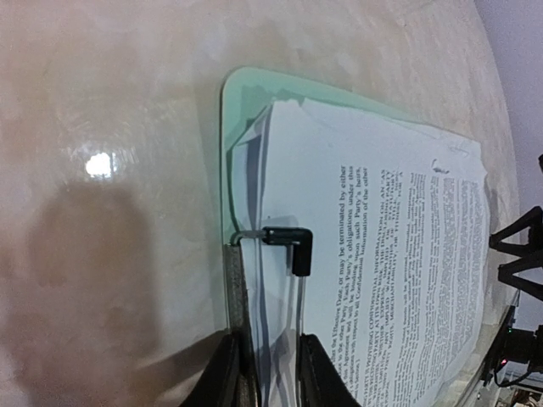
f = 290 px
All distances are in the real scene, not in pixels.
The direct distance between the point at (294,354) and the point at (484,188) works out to 0.270 m.
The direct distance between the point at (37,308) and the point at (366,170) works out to 0.139 m.
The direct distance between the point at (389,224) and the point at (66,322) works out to 0.142 m.
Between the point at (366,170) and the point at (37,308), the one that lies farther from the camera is the point at (366,170).
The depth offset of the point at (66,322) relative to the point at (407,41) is -0.116 m.
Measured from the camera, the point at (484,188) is 0.245 m away.
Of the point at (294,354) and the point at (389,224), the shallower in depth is the point at (294,354).
